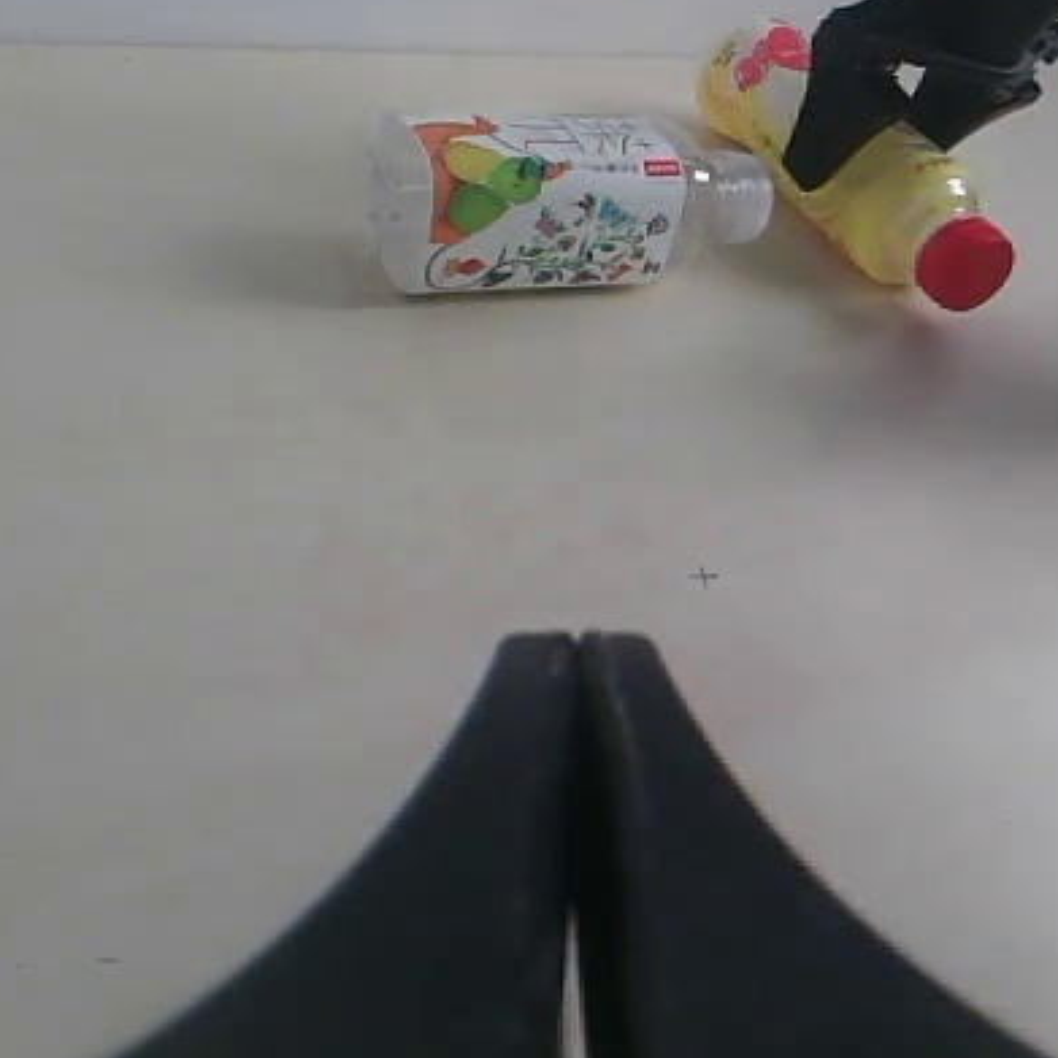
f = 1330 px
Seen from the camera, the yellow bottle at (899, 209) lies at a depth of 59.9 centimeters.
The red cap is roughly 4.1 centimeters across.
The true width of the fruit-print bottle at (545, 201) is 7.2 centimeters.
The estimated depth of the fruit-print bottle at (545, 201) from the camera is 52.7 centimeters.
